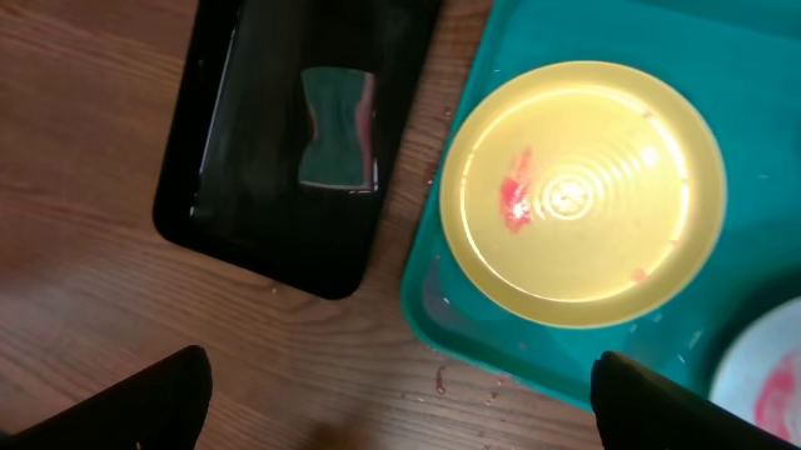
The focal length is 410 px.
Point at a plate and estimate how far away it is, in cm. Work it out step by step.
Position in the image: (582, 194)
Edge pixels: (441, 194), (725, 194)
Apparent size = 725 − 441 = 284 px
Real size ≈ 18.7 cm
Depth = focal length × real size ÷ apparent size = 410 × 18.7 ÷ 284 = 27.0 cm
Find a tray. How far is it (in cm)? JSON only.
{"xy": [719, 48], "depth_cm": 27.8}
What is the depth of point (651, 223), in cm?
28.9
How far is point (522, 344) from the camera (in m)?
0.315
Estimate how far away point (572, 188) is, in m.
0.299
